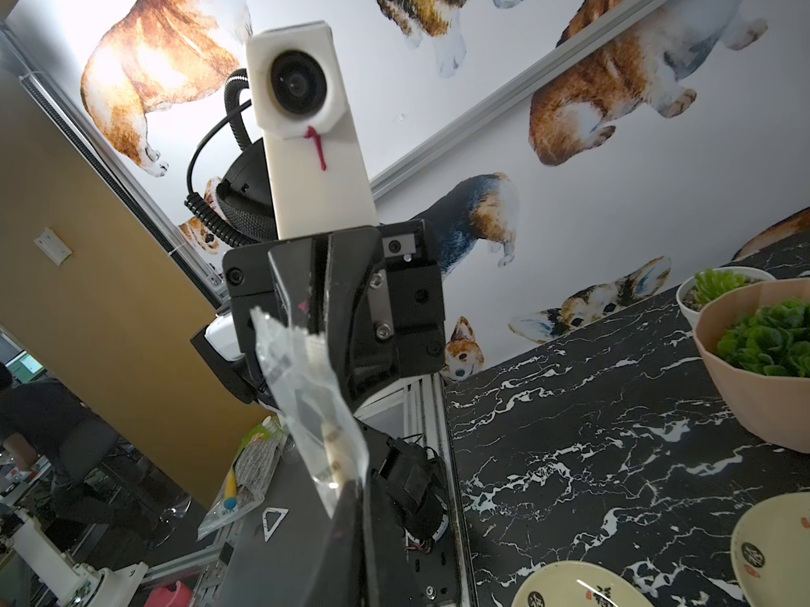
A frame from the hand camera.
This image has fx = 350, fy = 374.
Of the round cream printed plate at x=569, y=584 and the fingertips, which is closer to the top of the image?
the fingertips
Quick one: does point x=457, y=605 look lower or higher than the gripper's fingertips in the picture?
lower
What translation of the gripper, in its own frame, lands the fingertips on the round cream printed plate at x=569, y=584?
22.0 centimetres right; 34.0 centimetres down; 15.0 centimetres forward
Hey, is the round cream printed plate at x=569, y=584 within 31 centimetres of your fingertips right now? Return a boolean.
false
